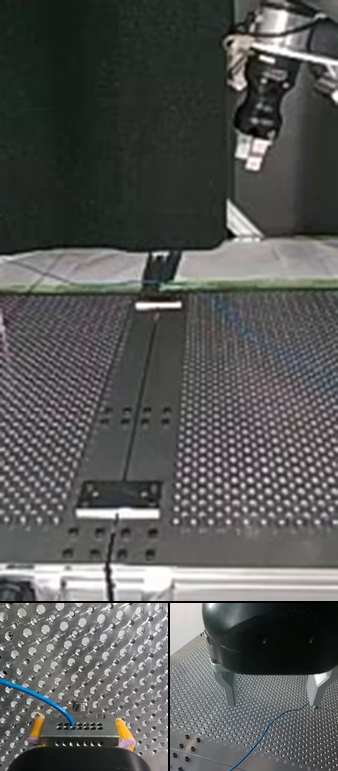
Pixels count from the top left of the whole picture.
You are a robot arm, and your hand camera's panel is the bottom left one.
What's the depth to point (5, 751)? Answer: 11.3 inches.
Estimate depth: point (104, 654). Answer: 9.5 inches.
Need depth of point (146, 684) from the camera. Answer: 10.2 inches.
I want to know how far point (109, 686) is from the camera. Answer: 10.1 inches.
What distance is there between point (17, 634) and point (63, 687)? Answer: 3.1 inches.
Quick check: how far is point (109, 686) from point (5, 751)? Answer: 6.7 inches.
